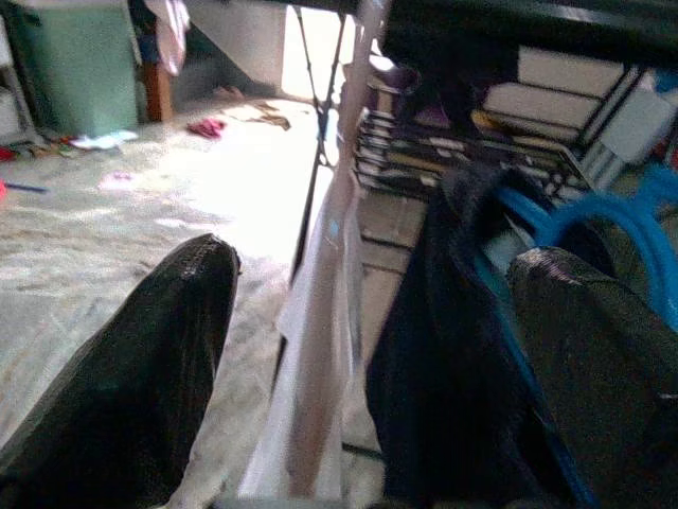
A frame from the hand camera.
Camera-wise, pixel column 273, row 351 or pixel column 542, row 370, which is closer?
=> Pixel column 542, row 370
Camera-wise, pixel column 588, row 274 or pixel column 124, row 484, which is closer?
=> Pixel column 124, row 484
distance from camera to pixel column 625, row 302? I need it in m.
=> 0.071 meters
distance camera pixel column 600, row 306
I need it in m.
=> 0.070 meters
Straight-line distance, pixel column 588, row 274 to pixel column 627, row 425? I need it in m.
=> 0.029 meters
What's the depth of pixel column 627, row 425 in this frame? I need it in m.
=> 0.062 meters
